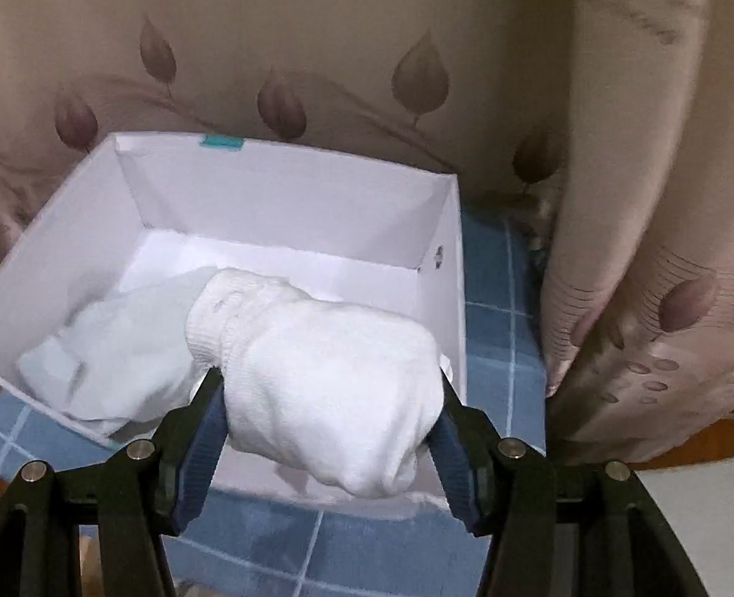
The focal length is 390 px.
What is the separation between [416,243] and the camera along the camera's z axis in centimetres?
33.4

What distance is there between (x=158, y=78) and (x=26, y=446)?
0.415 meters

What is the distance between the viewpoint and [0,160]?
32.7 centimetres

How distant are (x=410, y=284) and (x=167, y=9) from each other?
0.377 meters

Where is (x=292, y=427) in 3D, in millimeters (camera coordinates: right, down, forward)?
(-19, 34, 95)

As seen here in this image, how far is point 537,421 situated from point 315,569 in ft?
0.683

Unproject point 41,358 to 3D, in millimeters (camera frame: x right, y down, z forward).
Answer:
(-218, 46, 191)

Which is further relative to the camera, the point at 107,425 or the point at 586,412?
the point at 586,412

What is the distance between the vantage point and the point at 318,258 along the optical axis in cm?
35.3

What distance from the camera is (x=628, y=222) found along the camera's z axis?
194 mm

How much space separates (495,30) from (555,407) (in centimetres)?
54.2

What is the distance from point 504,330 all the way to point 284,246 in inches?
8.60

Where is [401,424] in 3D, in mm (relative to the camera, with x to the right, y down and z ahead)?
(9, 31, 92)

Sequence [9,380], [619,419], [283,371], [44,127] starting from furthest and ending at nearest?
[619,419] → [44,127] → [9,380] → [283,371]

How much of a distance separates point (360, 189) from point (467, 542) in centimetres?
27.9

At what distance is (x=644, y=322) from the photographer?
0.342 m

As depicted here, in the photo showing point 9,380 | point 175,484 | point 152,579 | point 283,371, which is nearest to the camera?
point 152,579

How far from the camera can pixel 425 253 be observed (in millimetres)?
342

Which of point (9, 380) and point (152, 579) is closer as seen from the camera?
point (152, 579)

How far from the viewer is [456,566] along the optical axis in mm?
219

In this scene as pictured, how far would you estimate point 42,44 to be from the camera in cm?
25.8

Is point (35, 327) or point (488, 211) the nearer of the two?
point (35, 327)

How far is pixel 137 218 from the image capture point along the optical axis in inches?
13.00
